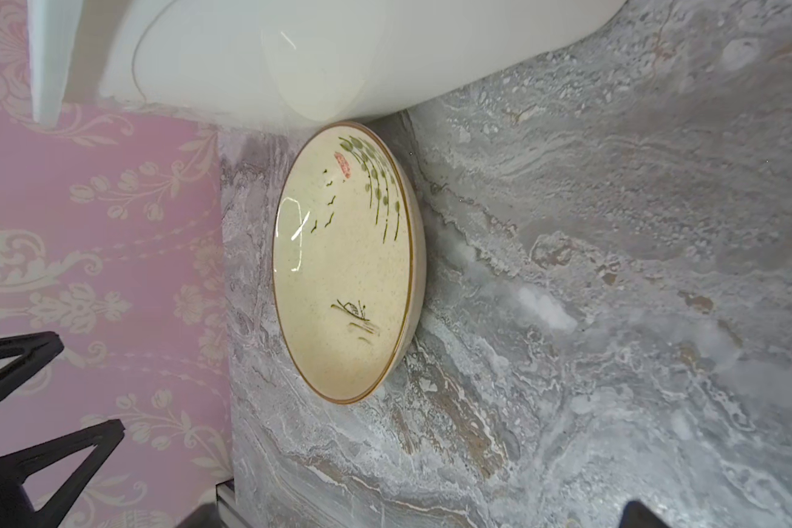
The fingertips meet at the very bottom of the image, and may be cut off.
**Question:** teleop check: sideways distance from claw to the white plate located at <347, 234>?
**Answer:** 50 millimetres to the left

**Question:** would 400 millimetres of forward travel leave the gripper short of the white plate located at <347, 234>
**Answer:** Nope

